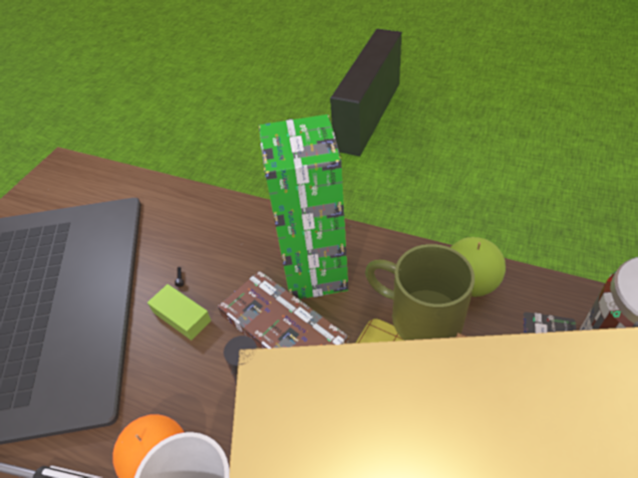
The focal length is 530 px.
From where the picture was taken, the mug seen at (430, 285) is about 60.5 centimetres away.
Between the surface at (332, 68) and the block seen at (179, 312), the greater distance from the camera belongs to the surface at (332, 68).
From the viewpoint of this photo, the box seen at (277, 317) is 58.5 centimetres away.
The surface at (396, 376) lies at roughly 23.3 centimetres from the camera.
